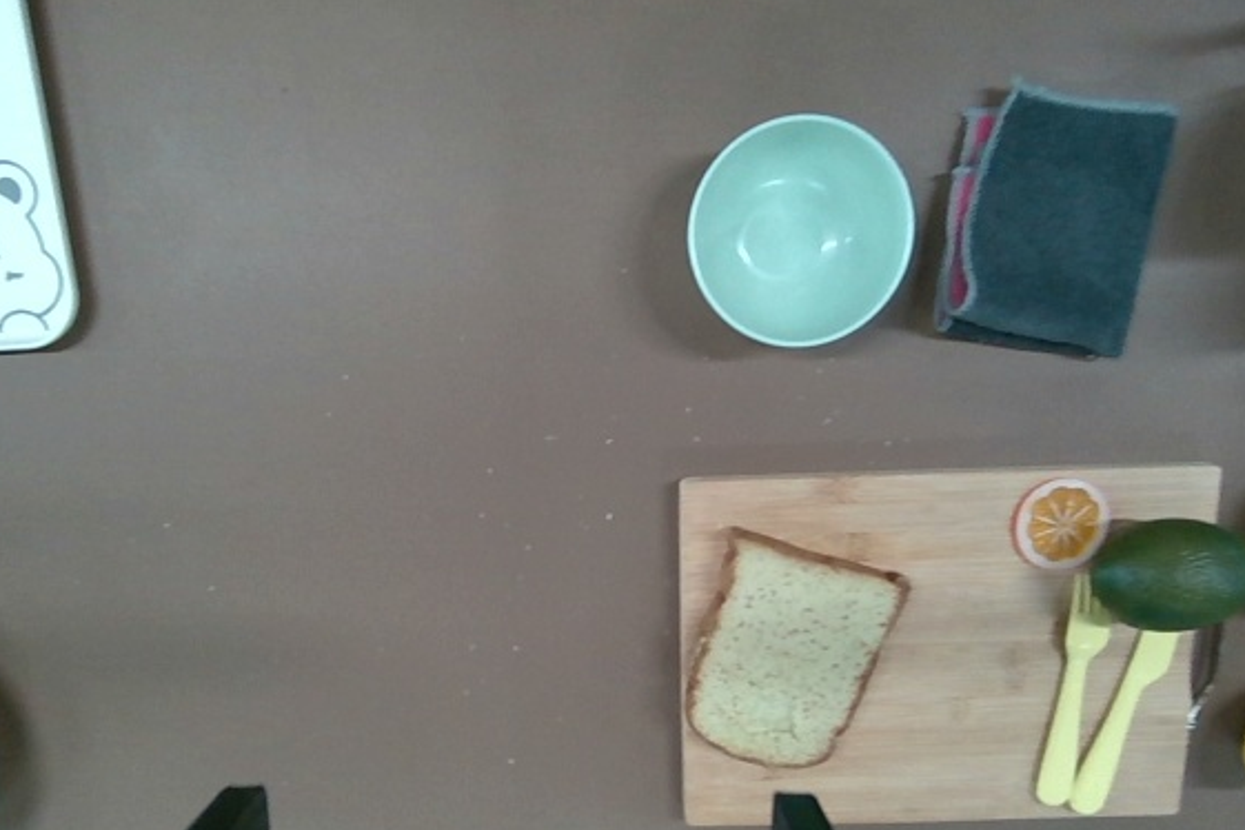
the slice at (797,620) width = 4.2 inches
